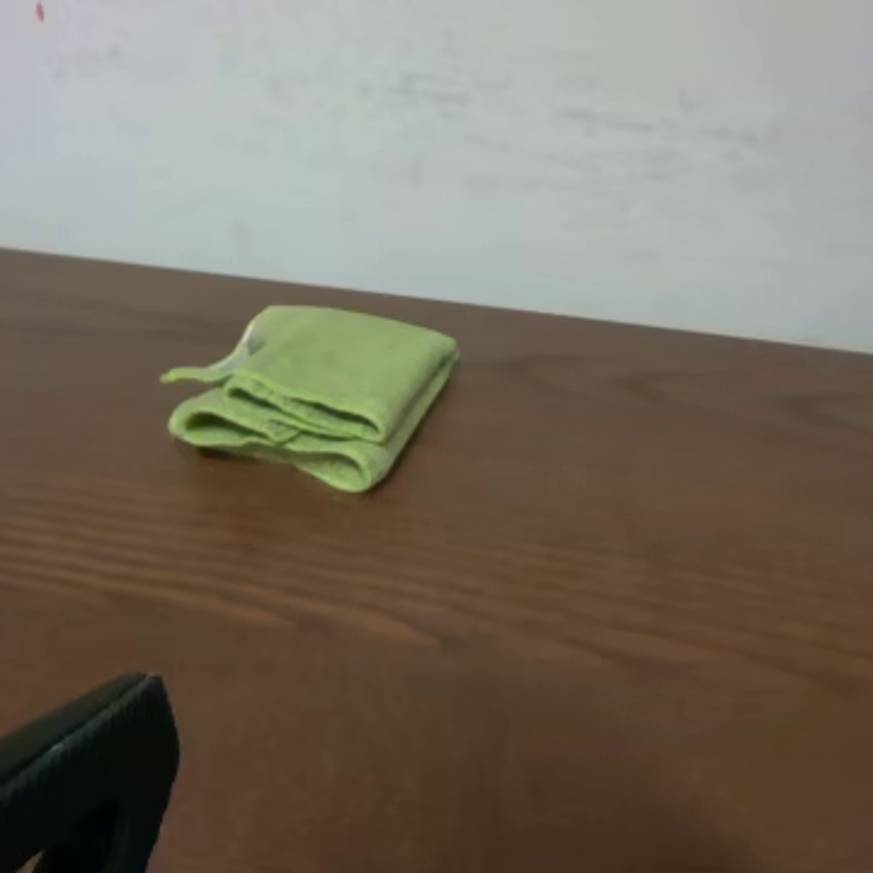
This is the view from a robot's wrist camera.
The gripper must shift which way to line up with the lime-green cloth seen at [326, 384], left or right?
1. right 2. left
2
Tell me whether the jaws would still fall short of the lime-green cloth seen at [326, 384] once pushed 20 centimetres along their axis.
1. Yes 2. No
1
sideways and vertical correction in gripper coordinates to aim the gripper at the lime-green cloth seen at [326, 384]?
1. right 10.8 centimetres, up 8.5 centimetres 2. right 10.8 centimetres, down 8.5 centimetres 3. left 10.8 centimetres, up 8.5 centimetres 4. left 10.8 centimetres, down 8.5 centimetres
4
